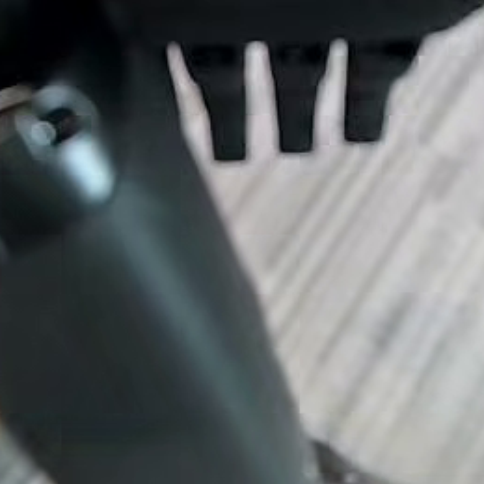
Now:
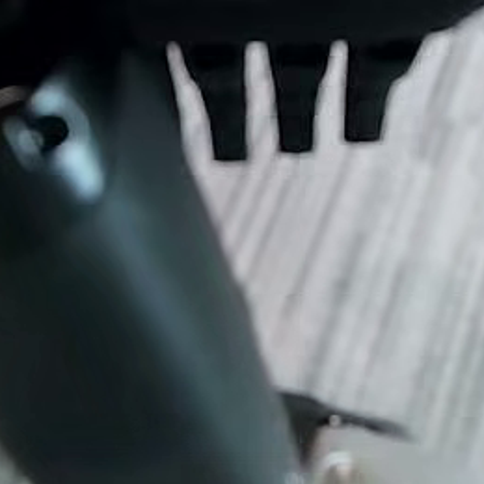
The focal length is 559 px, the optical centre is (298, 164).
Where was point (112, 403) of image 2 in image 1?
on the gripper
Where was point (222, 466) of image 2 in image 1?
on the gripper
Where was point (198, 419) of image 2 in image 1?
on the gripper
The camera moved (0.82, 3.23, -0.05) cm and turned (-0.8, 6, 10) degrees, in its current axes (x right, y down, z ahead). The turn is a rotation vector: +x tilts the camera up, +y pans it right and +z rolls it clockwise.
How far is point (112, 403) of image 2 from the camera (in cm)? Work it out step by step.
Same point in image 1: it moves with the camera, so can't triangulate
Depth by eye ~ 5.8 cm
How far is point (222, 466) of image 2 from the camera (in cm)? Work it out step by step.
Same point in image 1: it moves with the camera, so can't triangulate
Depth by eye ~ 6.9 cm
